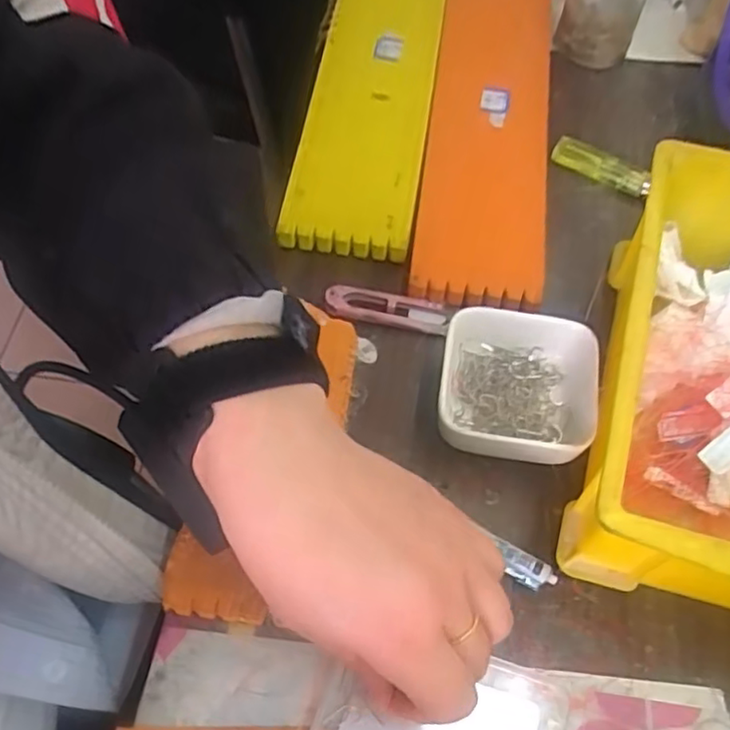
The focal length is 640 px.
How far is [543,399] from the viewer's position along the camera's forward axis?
1.180ft

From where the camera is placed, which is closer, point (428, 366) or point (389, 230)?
point (428, 366)

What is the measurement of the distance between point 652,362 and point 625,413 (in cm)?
9.3

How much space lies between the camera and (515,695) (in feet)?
0.869

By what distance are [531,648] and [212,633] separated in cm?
15.4

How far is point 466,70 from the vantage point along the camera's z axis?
0.536m

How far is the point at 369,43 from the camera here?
564mm

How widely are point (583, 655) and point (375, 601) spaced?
0.139 metres

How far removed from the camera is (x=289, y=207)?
44.6 cm

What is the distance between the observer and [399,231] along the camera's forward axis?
16.99 inches

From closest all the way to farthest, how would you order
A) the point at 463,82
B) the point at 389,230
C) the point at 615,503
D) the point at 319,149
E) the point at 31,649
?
the point at 615,503 < the point at 31,649 < the point at 389,230 < the point at 319,149 < the point at 463,82

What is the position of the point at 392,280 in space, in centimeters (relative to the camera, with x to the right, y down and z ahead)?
(1.8, -4.6, 42.0)

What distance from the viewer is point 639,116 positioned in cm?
56.9

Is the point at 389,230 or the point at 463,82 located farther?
the point at 463,82

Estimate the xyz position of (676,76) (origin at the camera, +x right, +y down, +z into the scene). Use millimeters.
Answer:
(240, -208, 541)

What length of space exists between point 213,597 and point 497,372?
7.73 inches

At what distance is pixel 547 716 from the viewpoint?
0.259 m

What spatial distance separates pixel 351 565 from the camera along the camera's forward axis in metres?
0.218

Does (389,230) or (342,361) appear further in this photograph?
(389,230)

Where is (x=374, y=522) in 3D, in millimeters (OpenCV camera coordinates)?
(4, 60, 232)

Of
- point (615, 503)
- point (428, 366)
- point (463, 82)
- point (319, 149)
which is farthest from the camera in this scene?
point (463, 82)

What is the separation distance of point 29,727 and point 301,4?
744 millimetres

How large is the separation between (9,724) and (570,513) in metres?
0.304
